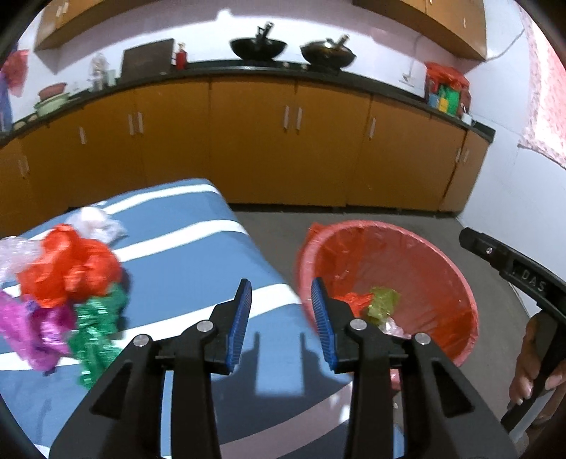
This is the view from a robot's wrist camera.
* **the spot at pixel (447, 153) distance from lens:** 105 cm
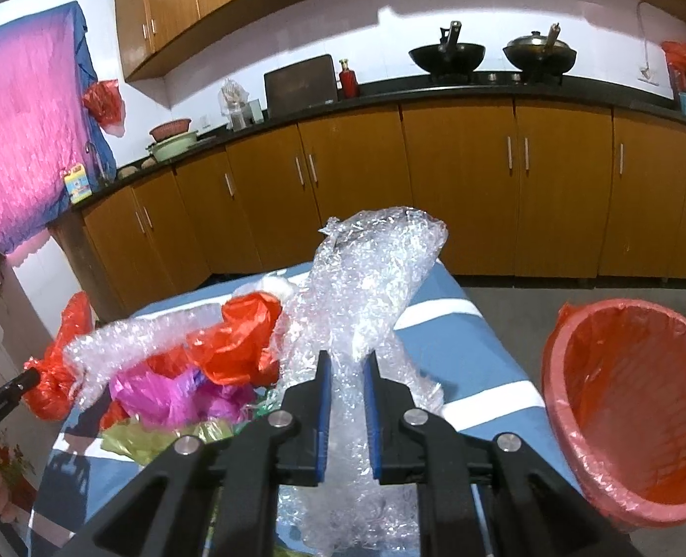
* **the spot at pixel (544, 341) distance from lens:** 84 cm
